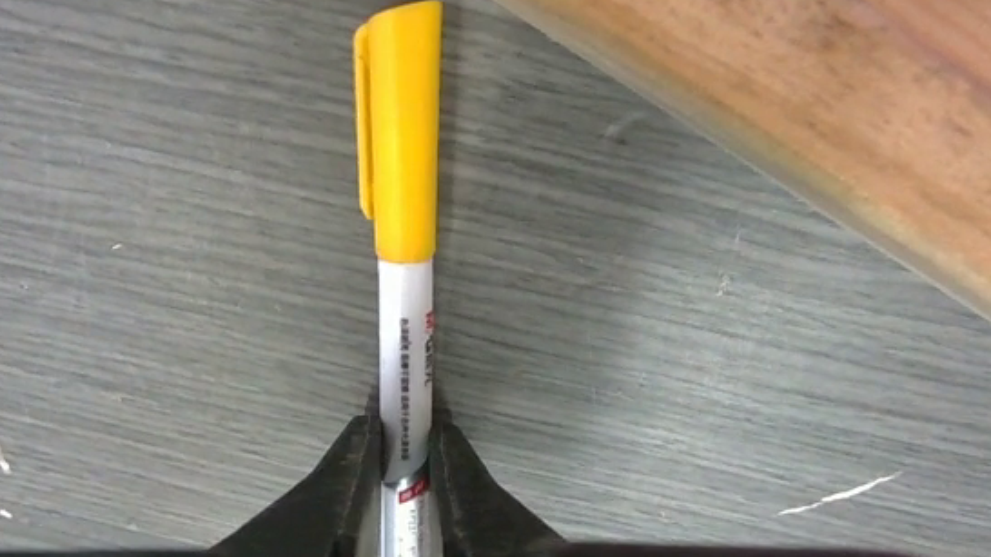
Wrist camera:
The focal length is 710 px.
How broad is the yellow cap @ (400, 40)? Approx. 1.3 centimeters.
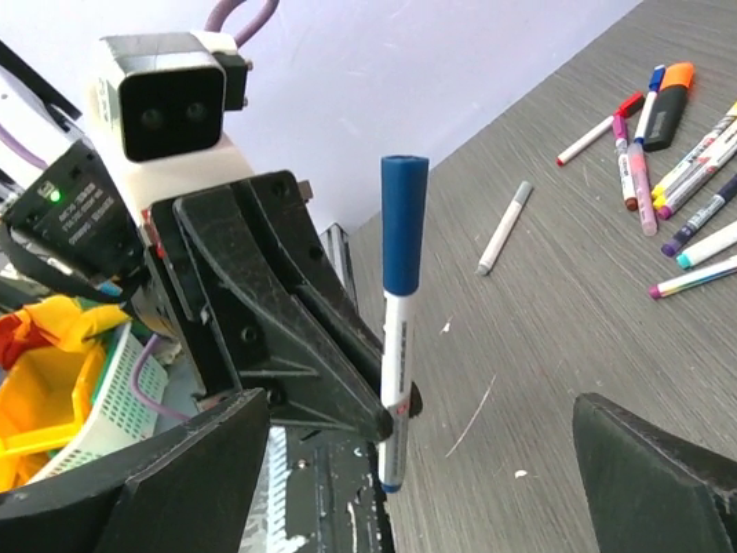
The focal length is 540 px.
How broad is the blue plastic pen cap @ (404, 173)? Approx. 1.1 centimeters.
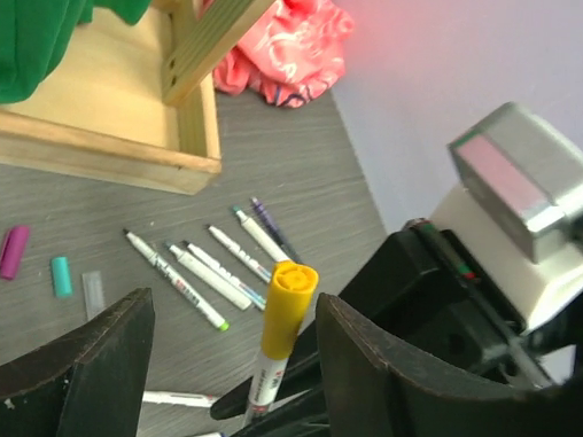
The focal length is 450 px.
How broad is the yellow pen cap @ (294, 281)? Approx. 1.1 centimeters.
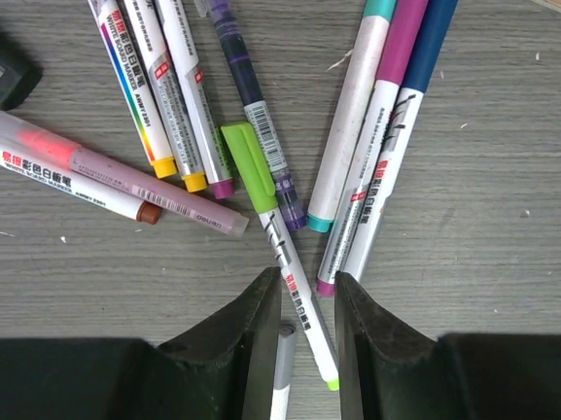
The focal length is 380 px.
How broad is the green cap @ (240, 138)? Approx. 1.2 centimeters.
